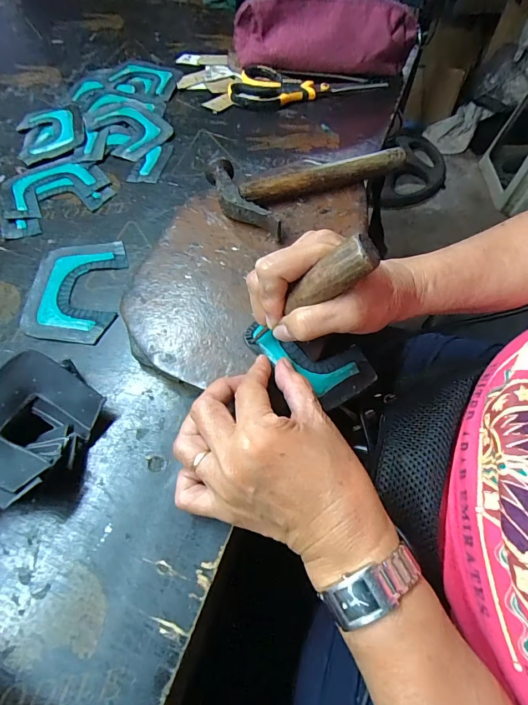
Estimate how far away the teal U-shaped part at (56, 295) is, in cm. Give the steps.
Opposite edges: (21, 315), (117, 315)
True span ≈ 8.7 cm
Span in the image = 117 - 21 = 96 px
Focal length ≈ 390 px
Depth = focal length × true span / span in the image = 390 × 8.7 / 96 = 35.3 cm
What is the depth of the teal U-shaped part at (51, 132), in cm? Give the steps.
Opposite edges: (19, 154), (84, 136)
True span ≈ 8.0 cm
Span in the image = √((84 - 19)² + (154 - 136)²) = 67 px
Depth = focal length × true span / span in the image = 390 × 8.0 / 67 = 46.6 cm
